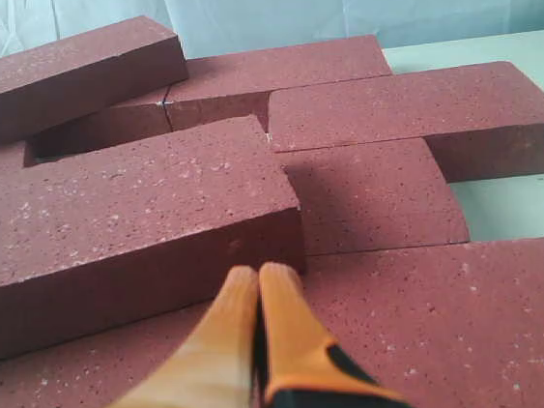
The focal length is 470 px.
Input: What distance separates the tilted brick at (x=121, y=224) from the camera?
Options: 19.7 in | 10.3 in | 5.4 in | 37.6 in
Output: 10.3 in
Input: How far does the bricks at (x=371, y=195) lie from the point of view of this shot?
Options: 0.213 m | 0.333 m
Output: 0.333 m
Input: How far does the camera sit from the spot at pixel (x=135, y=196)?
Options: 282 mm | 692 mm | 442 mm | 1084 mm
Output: 282 mm
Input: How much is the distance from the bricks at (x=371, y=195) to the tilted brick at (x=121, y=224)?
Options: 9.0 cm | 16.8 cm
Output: 16.8 cm
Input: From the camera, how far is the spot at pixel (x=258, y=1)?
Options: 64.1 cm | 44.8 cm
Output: 64.1 cm
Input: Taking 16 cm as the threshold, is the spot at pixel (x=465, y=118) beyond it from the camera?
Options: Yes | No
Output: Yes
